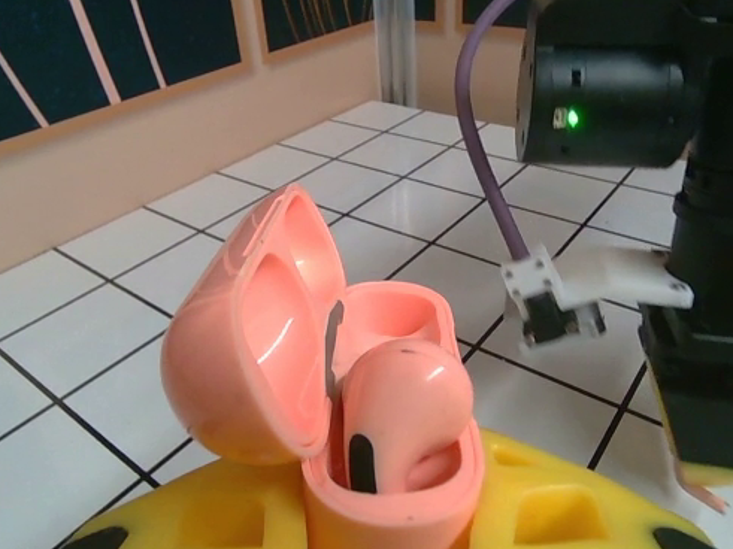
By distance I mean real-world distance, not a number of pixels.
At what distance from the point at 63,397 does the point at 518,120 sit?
1.111 ft

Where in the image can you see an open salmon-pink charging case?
(253, 336)

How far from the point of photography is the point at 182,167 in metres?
0.652

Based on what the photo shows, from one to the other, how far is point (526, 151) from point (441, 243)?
0.300 metres

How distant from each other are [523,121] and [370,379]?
18.6cm

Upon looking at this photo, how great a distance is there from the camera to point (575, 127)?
8.46 inches

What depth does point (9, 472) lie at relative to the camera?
0.347 meters

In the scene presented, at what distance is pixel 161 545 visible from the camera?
0.063 m

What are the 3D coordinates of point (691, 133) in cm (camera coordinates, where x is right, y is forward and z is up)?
(11.8, 21.0, 5.1)

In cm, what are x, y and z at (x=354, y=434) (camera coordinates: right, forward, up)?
(-0.1, 7.3, -2.0)

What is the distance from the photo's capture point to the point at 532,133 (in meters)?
0.219

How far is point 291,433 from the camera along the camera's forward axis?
65 millimetres

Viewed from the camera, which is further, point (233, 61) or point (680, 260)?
point (233, 61)

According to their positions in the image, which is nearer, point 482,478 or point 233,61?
point 482,478

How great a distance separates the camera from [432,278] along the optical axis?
48.3 centimetres

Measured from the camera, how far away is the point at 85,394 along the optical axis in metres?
0.397

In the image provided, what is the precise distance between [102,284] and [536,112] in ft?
1.368

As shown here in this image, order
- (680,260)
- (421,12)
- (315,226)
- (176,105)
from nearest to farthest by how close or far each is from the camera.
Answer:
(315,226), (680,260), (176,105), (421,12)
